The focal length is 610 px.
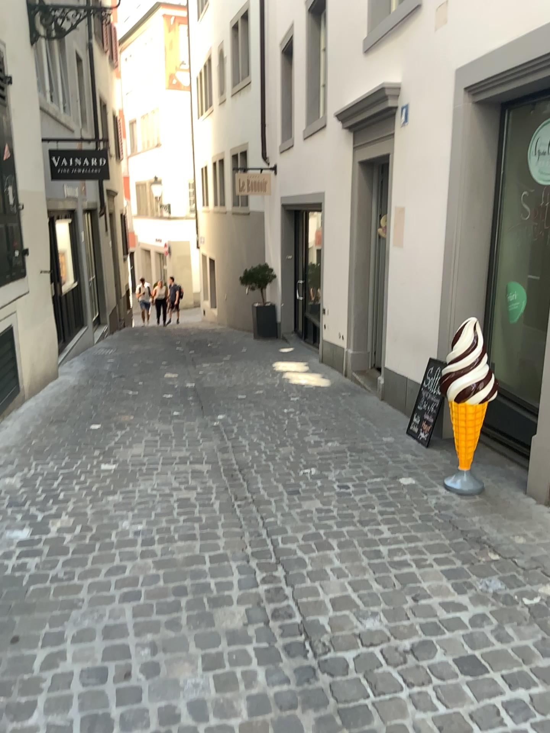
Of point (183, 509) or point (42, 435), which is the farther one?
point (42, 435)

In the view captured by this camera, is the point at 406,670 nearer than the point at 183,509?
Yes

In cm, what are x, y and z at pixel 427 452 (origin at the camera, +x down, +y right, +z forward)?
(59, 101, 408)

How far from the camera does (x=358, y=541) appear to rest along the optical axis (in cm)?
280

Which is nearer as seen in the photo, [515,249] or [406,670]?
[406,670]

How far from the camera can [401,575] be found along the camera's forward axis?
249cm

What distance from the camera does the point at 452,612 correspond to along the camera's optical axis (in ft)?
7.31

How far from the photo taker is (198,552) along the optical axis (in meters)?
2.73

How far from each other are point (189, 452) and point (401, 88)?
10.8ft

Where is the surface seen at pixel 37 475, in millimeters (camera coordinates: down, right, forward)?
(675, -1453, 3717)

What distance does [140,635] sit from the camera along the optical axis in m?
2.14

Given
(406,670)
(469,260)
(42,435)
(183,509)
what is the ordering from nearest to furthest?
1. (406,670)
2. (183,509)
3. (469,260)
4. (42,435)

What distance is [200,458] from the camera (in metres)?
4.11

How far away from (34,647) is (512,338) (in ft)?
11.2

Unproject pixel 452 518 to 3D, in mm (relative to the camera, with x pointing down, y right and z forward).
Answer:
(758, 868, 3008)

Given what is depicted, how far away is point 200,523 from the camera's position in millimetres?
3037

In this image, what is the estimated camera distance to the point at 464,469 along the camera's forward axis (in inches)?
135

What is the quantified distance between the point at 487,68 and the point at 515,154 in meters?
0.71

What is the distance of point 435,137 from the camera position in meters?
4.38

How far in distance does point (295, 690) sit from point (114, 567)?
104 cm

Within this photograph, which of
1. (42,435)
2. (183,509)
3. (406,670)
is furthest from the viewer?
(42,435)

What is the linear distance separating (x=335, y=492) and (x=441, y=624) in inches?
51.2

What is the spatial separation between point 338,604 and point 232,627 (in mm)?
412
